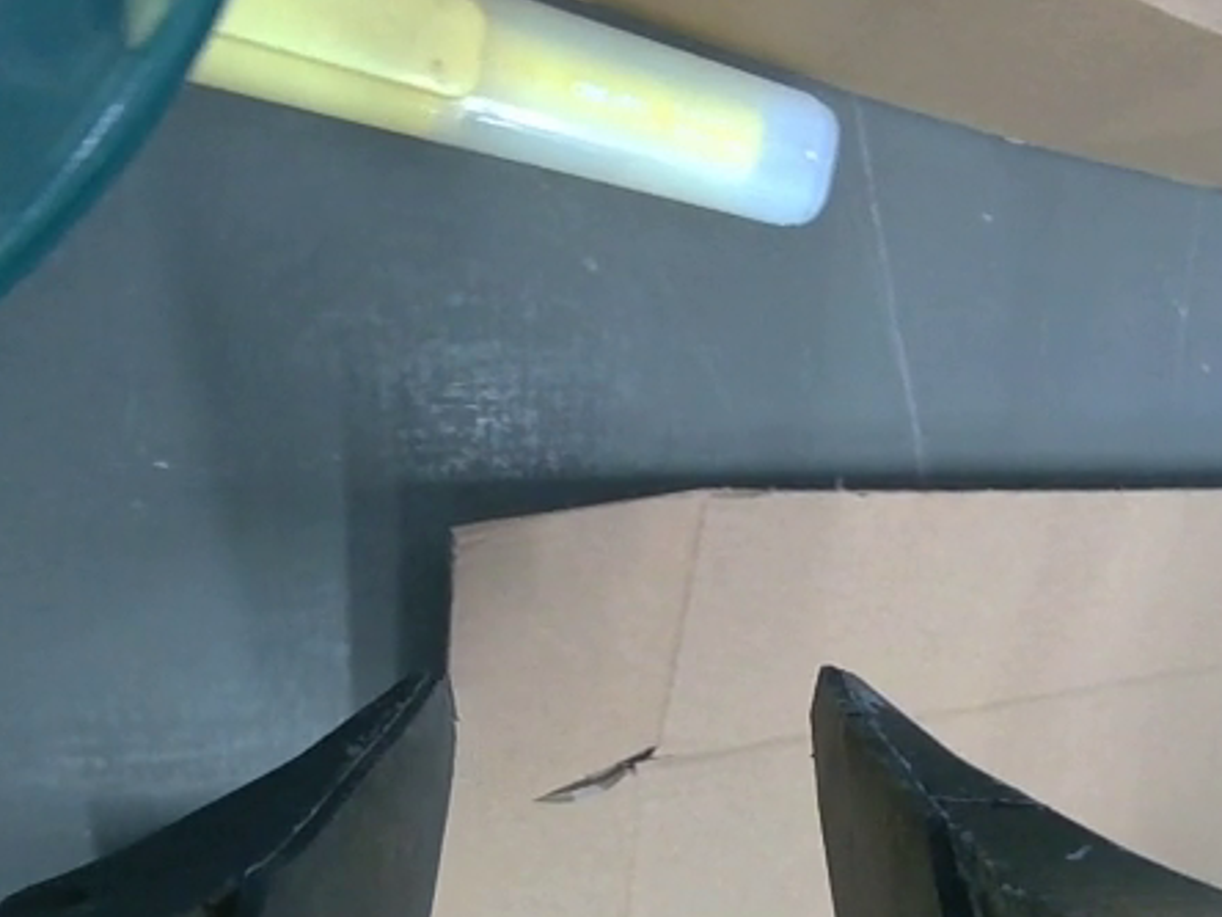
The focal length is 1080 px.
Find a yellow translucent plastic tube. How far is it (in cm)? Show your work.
Pixel: (513, 108)
Endpoints: (503, 159), (541, 4)
Apparent size = √((541 - 503)² + (159 - 4)²) = 160 px
Real size ≈ 2.3 cm
Depth = focal length · real size / apparent size = 1080 · 2.3 / 160 = 15.5 cm
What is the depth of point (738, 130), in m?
0.184
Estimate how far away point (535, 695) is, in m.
0.208
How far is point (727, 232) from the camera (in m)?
0.203
